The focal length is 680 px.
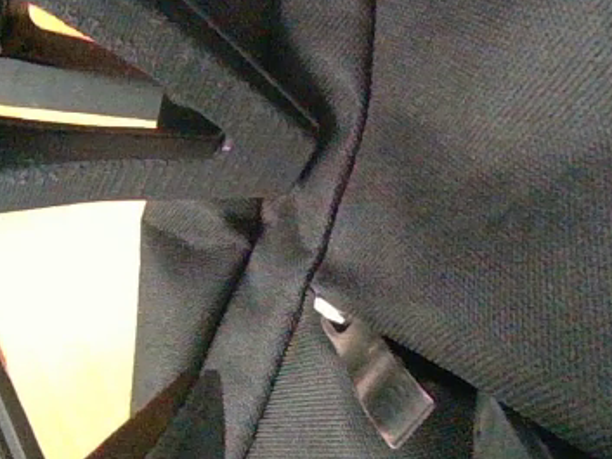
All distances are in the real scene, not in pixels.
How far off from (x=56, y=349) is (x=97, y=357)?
0.027 m

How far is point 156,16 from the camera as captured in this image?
9.6 cm

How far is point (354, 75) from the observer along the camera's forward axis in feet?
0.387

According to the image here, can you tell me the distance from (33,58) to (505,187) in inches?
3.77

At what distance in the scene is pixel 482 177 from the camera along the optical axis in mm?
97

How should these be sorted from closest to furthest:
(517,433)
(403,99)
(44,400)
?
(517,433)
(403,99)
(44,400)

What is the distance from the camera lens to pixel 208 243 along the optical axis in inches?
5.63

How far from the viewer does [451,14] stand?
0.101 m

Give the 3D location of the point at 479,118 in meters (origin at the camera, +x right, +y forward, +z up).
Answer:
(0.025, 0.096, 0.016)

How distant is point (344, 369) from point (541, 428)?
4.6cm

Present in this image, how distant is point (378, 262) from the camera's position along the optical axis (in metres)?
0.112

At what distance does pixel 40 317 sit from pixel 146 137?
0.200 metres

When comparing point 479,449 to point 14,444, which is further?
point 14,444

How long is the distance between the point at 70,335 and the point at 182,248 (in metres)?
0.155

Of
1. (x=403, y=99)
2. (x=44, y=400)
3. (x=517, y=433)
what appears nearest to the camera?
(x=517, y=433)

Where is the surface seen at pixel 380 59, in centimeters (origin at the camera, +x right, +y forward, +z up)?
(1.3, 11.5, 3.0)

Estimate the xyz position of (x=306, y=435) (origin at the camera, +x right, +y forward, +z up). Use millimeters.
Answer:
(0, 124, -36)

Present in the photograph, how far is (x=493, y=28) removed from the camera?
9.4 centimetres

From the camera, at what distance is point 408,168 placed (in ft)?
0.357

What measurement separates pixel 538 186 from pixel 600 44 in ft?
0.066

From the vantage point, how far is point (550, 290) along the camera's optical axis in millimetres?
86

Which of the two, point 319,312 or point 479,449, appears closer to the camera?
point 479,449

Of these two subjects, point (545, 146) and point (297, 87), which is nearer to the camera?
point (545, 146)
